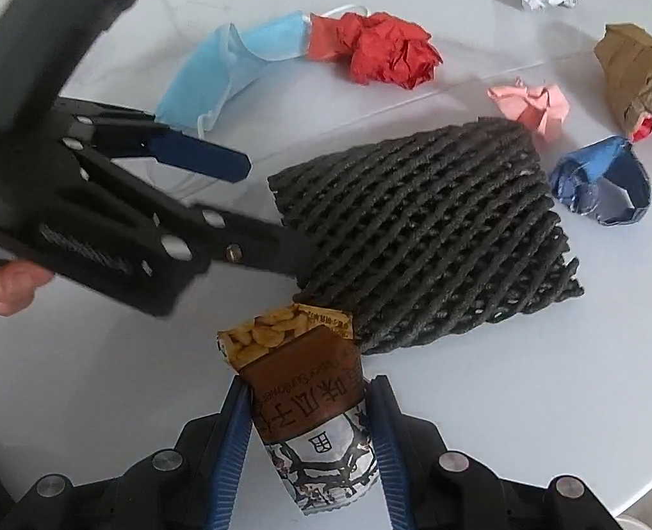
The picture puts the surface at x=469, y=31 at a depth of 24.5 cm.
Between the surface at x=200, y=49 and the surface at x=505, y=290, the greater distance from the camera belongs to the surface at x=200, y=49.
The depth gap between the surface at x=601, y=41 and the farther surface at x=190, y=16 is 21.2 cm.
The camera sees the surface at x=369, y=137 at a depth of 21.8 cm.
